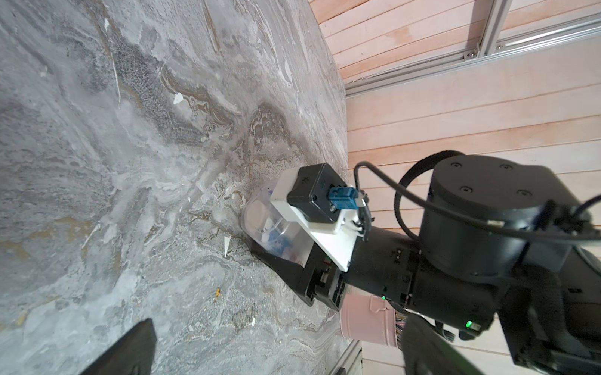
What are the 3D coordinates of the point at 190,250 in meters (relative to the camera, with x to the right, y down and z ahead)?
(-0.091, 0.049, 0.199)

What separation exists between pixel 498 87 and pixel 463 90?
7.6 cm

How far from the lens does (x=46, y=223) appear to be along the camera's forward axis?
11.6 centimetres

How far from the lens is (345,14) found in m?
0.61

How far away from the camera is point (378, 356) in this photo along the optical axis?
0.75 meters

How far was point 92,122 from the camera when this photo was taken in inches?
5.48

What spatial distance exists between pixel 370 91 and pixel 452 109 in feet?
0.79

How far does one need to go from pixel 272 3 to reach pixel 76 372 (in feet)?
1.44

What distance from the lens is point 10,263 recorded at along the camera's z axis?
0.10 meters

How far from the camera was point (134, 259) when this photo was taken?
156mm

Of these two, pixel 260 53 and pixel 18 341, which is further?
pixel 260 53

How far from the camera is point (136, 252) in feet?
0.52

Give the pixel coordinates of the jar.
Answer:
(274, 228)

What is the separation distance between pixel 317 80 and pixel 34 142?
1.676 feet

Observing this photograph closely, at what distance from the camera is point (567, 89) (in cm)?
68.0

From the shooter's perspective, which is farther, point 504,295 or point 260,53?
point 260,53

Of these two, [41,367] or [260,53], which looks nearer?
[41,367]

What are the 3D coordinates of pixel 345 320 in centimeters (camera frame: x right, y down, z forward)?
(9.7, 27.6, 57.0)
